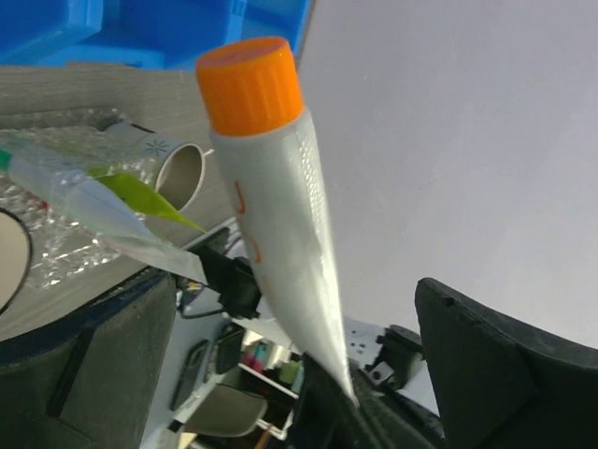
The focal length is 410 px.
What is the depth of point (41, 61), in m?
0.250
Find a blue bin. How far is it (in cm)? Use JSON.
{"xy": [139, 33], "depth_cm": 35.4}
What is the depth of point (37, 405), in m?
0.070
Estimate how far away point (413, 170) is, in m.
0.810
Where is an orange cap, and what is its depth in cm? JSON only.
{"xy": [247, 77], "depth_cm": 10.4}
